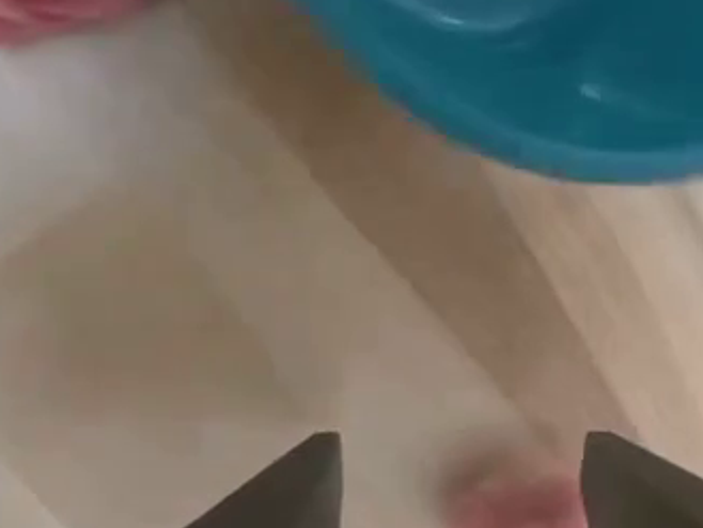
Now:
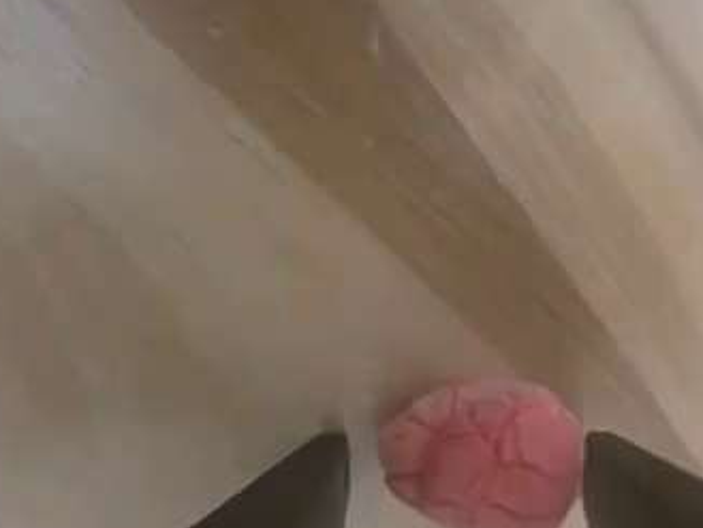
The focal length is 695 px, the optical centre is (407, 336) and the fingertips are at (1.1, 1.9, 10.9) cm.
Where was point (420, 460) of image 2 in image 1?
out of view
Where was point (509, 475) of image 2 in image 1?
out of view
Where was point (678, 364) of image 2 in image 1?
[683, 455]
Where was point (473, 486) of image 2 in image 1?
out of view
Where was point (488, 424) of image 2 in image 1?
[544, 509]
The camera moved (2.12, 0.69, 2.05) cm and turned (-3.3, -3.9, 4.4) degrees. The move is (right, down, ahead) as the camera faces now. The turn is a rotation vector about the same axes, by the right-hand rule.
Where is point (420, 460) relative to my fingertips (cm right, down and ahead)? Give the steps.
Same point in image 1: out of view, so can't triangulate
Depth by eye ≈ 9.7 cm
Right of the camera = (x - centre x) · depth / focal length = (420 - 407) · 9.7 / 695 = 0.2 cm
Down from the camera = (y - centre y) · depth / focal length = (460 - 336) · 9.7 / 695 = 1.7 cm
From the fingertips = (right, down, depth) - fingertips = (0.2, 1.7, 9.7) - (1.1, 1.9, 10.9) = (-0.9, -0.2, -1.2) cm
Would the fingertips close on that exact spot? yes
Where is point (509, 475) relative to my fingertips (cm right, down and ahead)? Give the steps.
Same point in image 1: out of view, so can't triangulate
Depth by eye ≈ 9.5 cm
Right of the camera = (x - centre x) · depth / focal length = (509 - 407) · 9.5 / 695 = 1.4 cm
Down from the camera = (y - centre y) · depth / focal length = (475 - 336) · 9.5 / 695 = 1.9 cm
From the fingertips = (right, down, depth) - fingertips = (1.4, 1.9, 9.5) - (1.1, 1.9, 10.9) = (0.3, 0.0, -1.4) cm
Would the fingertips close on that exact spot? yes
